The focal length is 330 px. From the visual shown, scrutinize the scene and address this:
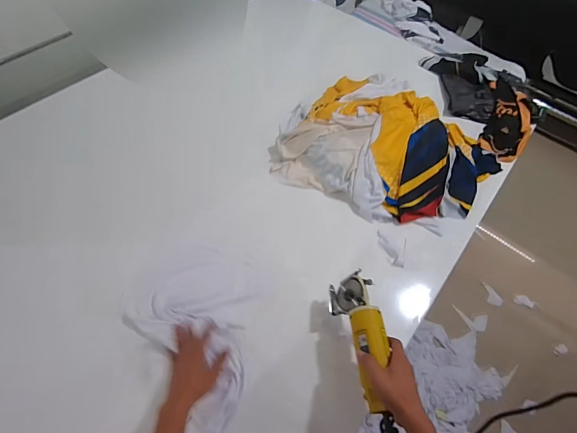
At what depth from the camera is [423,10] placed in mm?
1534

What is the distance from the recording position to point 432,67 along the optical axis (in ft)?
4.096

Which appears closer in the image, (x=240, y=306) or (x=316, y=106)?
(x=240, y=306)

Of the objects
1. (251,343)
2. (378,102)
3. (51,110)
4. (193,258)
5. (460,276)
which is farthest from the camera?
(460,276)

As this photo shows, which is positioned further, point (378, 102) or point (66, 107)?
point (66, 107)

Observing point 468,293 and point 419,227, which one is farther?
point 468,293

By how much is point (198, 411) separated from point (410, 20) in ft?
5.529

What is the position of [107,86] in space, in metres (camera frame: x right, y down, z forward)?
(-0.663, -0.477, 1.201)

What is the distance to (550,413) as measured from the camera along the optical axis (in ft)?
4.609

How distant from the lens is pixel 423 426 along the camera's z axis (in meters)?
0.468

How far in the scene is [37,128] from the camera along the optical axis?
1.056 m

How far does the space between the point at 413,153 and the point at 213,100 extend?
119.0 cm

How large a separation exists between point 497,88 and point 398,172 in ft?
2.103

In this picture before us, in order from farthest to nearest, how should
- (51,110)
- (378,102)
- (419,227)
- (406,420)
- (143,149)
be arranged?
(143,149) → (51,110) → (378,102) → (419,227) → (406,420)

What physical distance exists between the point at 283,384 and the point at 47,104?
44.20 inches

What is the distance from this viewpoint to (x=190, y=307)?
2.264 ft

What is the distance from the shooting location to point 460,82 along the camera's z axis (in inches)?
45.70

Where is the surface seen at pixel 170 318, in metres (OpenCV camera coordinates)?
(-0.246, 0.213, 0.672)

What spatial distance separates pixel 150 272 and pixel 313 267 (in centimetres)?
36.7

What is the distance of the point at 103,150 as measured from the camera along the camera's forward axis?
1.228 metres

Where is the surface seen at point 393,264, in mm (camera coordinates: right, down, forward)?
(252, 117, 782)

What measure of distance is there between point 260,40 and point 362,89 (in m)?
0.937

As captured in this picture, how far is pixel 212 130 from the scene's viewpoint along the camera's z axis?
1696 mm
